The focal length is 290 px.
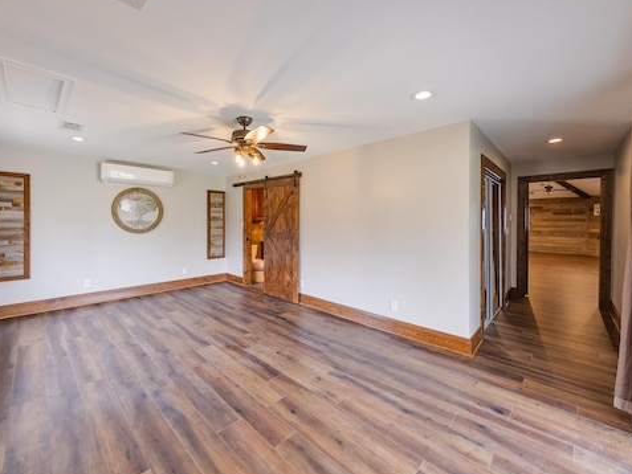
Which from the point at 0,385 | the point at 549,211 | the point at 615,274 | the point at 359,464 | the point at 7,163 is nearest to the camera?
the point at 359,464

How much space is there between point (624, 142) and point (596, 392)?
3.11 meters

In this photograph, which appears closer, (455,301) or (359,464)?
(359,464)

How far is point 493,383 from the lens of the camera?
104 inches

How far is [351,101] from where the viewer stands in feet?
8.07

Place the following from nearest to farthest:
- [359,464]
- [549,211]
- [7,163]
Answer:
[359,464] → [7,163] → [549,211]

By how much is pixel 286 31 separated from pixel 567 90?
88.5 inches

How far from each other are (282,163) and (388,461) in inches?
166

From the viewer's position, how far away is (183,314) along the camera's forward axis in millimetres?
4024

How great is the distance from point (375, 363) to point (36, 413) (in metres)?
2.72

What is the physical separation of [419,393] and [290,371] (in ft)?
3.52

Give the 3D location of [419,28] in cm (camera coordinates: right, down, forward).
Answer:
(54, -113, 156)

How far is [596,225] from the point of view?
11.0m

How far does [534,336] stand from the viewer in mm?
3699

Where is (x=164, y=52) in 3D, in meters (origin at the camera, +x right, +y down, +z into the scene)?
(-0.95, -1.15, 1.64)

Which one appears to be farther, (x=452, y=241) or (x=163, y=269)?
(x=163, y=269)

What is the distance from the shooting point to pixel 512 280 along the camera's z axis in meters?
5.49

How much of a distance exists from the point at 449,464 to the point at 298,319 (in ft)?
8.15

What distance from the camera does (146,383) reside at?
2331mm

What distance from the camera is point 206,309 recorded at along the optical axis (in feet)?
14.1

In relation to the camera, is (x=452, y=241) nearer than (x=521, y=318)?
Yes

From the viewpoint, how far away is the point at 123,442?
1.71m

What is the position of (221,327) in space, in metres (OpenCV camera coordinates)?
(-1.24, 1.15, 3.61)
